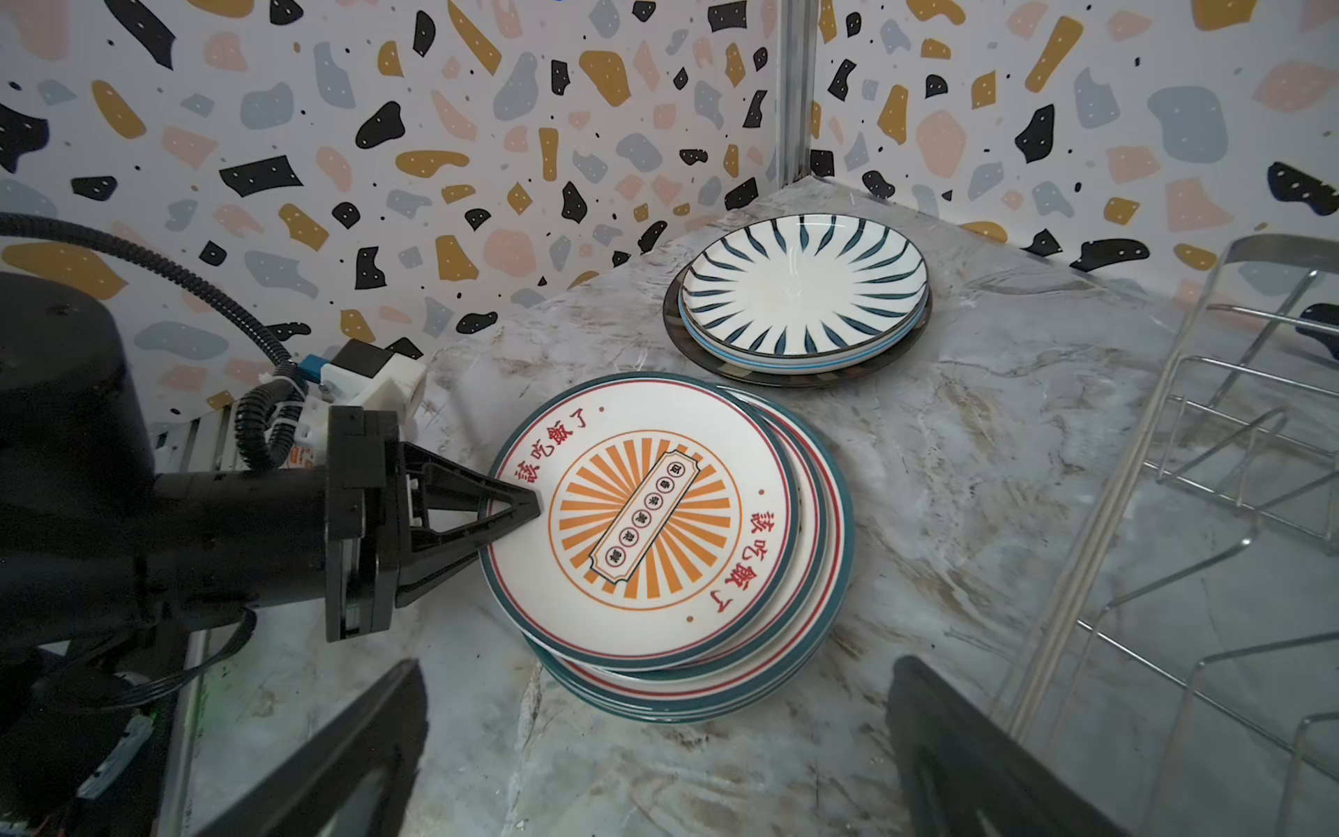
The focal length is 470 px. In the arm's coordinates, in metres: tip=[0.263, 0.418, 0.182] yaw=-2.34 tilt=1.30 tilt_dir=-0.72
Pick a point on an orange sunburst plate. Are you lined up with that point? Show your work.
Orange sunburst plate: pixel (646, 522)
Going straight down, the gripper lands at: (715, 831)
Error right in the picture ~ -0.026 m
Error up in the picture ~ 0.126 m
Picture right, in the arm's axes = (cos(yaw), sin(yaw)) = (cos(-2.34), sin(-2.34)) = (-0.696, -0.718)
Picture up, in the arm's axes = (-sin(yaw), cos(yaw)) = (0.718, -0.696)
Move = error right * picture right + error up * picture up = -0.026 * (-0.696, -0.718) + 0.126 * (0.718, -0.696) = (0.109, -0.069) m
Target = tip + move = (0.263, 0.418) + (0.109, -0.069) = (0.372, 0.349) m
Distance to move = sqrt(0.109**2 + (-0.069)**2) = 0.129 m
Lined up (within 0.02 m)? 0.129 >= 0.02, so no
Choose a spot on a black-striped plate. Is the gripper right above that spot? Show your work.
Black-striped plate: pixel (804, 290)
Going straight down, the gripper lands at: (715, 831)
Error right in the picture ~ 0.113 m
Error up in the picture ~ 0.335 m
Picture right, in the arm's axes = (cos(yaw), sin(yaw)) = (cos(-2.34), sin(-2.34)) = (-0.696, -0.718)
Picture up, in the arm's axes = (-sin(yaw), cos(yaw)) = (0.718, -0.696)
Move = error right * picture right + error up * picture up = 0.113 * (-0.696, -0.718) + 0.335 * (0.718, -0.696) = (0.162, -0.314) m
Target = tip + move = (0.263, 0.418) + (0.162, -0.314) = (0.425, 0.104) m
Distance to move = sqrt(0.162**2 + (-0.314)**2) = 0.353 m
Lined up (within 0.02 m)? 0.353 >= 0.02, so no
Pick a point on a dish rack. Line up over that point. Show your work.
Dish rack: pixel (1194, 448)
Going straight down, the gripper lands at: (715, 831)
Error right in the picture ~ 0.310 m
Error up in the picture ~ 0.160 m
Picture right, in the arm's axes = (cos(yaw), sin(yaw)) = (cos(-2.34), sin(-2.34)) = (-0.696, -0.718)
Picture up, in the arm's axes = (-sin(yaw), cos(yaw)) = (0.718, -0.696)
Move = error right * picture right + error up * picture up = 0.310 * (-0.696, -0.718) + 0.160 * (0.718, -0.696) = (-0.101, -0.334) m
Target = tip + move = (0.263, 0.418) + (-0.101, -0.334) = (0.162, 0.084) m
Distance to move = sqrt((-0.101)**2 + (-0.334)**2) = 0.349 m
Already lined up (within 0.02 m)? 0.349 >= 0.02, so no
